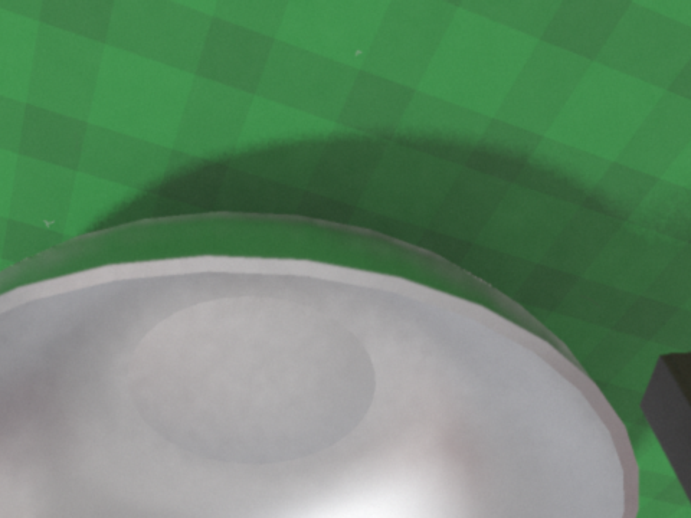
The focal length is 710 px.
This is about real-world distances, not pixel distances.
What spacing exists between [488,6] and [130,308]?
0.360 ft

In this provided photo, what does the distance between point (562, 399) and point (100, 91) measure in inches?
4.81

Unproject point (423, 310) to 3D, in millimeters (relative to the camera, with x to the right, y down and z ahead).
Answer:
(19, 13, 176)

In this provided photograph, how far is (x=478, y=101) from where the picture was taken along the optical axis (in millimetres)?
155

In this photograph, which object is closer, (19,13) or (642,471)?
(19,13)

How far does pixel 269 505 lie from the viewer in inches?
9.06

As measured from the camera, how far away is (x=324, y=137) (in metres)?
0.158

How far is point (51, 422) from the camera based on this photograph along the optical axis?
0.194 metres

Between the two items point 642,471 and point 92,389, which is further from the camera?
point 642,471

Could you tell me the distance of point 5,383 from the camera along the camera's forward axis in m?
0.175

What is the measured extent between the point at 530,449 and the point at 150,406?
4.16 inches

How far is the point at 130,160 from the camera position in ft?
0.518

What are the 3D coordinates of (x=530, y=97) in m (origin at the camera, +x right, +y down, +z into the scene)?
(0.040, -0.035, 0.155)

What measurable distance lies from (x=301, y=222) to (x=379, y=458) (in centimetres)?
11.9

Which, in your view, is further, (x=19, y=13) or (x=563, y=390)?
(x=563, y=390)

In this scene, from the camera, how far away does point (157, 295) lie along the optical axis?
0.176 meters

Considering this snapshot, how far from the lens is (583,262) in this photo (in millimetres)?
185
